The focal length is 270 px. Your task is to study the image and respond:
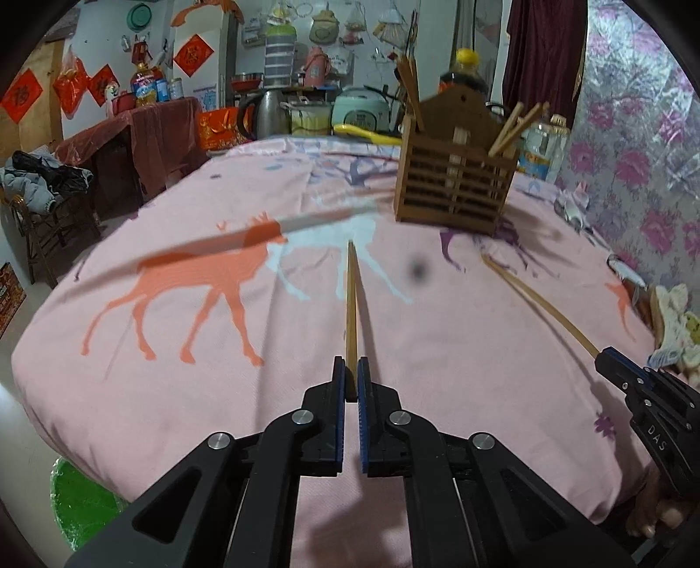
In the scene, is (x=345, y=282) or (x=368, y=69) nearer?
(x=345, y=282)

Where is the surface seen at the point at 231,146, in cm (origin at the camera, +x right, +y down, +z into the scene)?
(-89.5, -112.7, 163.5)

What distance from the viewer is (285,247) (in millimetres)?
265

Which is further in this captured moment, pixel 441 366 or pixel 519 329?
pixel 519 329

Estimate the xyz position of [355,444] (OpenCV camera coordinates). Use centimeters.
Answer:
(0.2, 8.0, 13.1)

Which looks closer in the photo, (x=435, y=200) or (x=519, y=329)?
(x=519, y=329)

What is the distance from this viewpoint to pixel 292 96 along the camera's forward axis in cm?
166.0

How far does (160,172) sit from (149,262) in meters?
1.69

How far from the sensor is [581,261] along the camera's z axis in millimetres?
319

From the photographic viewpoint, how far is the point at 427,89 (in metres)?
1.72

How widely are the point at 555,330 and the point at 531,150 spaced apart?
0.81 metres

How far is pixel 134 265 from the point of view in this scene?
213 millimetres

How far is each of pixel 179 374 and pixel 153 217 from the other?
28.8 cm

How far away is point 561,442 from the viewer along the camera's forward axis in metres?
0.13

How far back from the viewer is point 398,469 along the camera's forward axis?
0.06 m

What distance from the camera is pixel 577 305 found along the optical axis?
24.2 cm

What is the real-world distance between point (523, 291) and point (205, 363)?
12.01 inches

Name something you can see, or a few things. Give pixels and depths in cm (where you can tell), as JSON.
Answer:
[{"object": "steel kettle", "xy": [267, 115], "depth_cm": 81.5}, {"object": "wooden holder", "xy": [455, 179], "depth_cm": 29.2}, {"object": "pink deer-print tablecloth", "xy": [219, 350], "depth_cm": 16.9}, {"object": "chopstick", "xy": [351, 301]}]
